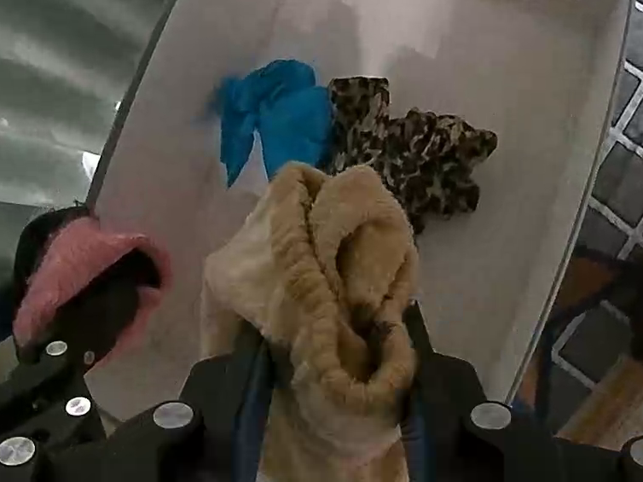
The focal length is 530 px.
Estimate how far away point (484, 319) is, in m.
0.26
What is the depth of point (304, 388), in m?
0.10
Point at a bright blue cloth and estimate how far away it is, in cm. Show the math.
Pixel: (281, 103)
Opposite edges: (221, 129), (330, 107)
Span in pixels = sqrt((330 - 221)^2 + (129 - 107)^2) = 111 px
Physical span ≈ 5.8 cm
Depth = focal length * physical span / span in pixels = 530 * 5.8 / 111 = 27.7 cm
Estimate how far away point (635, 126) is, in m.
0.25
